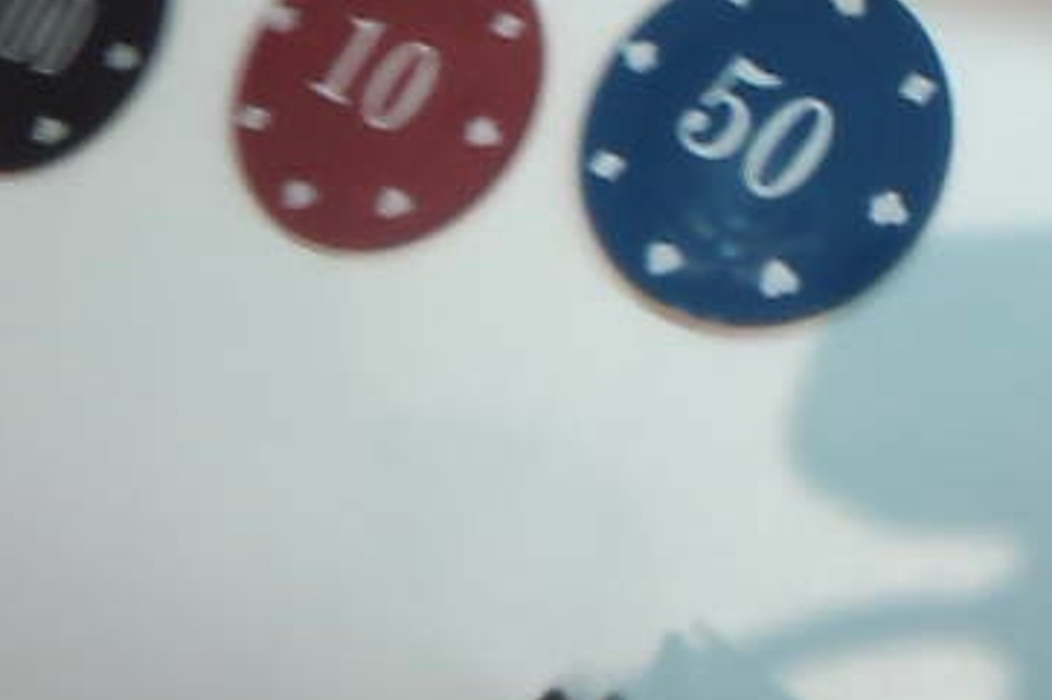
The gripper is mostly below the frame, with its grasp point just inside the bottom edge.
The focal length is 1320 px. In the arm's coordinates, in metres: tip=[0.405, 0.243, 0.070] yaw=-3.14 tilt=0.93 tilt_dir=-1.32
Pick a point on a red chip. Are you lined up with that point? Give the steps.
Red chip: pixel (387, 85)
Spot straight below the gripper: (695, 690)
Offset right in the image ≈ -0.036 m
Offset up in the image ≈ 0.062 m
Image right, in the arm's axes = (cos(yaw), sin(yaw)) = (cos(-3.14), sin(-3.14)) = (-1.000, -0.002)
Image up, in the arm's axes = (-sin(yaw), cos(yaw)) = (0.002, -1.000)
Move = offset right × image right + offset up × image up = -0.036 × (-1.000, -0.002) + 0.062 × (0.002, -1.000) = (0.036, -0.062) m
Target = tip + move = (0.405, 0.243) + (0.036, -0.062) = (0.441, 0.181) m
Distance to move = √(0.036² + (-0.062)²) = 0.072 m
Lined up (within 0.02 m)? 0.072 ≥ 0.02, so no
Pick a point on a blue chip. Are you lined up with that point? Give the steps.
Blue chip: pixel (768, 129)
Spot straight below the gripper: (695, 690)
Offset right in the image ≈ 0.008 m
Offset up in the image ≈ 0.052 m
Image right, in the arm's axes = (cos(yaw), sin(yaw)) = (cos(-3.14), sin(-3.14)) = (-1.000, -0.002)
Image up, in the arm's axes = (-sin(yaw), cos(yaw)) = (0.002, -1.000)
Move = offset right × image right + offset up × image up = 0.008 × (-1.000, -0.002) + 0.052 × (0.002, -1.000) = (-0.008, -0.052) m
Target = tip + move = (0.405, 0.243) + (-0.008, -0.052) = (0.397, 0.191) m
Distance to move = √((-0.008)² + (-0.052)²) = 0.053 m
Lined up (within 0.02 m)? 0.053 ≥ 0.02, so no
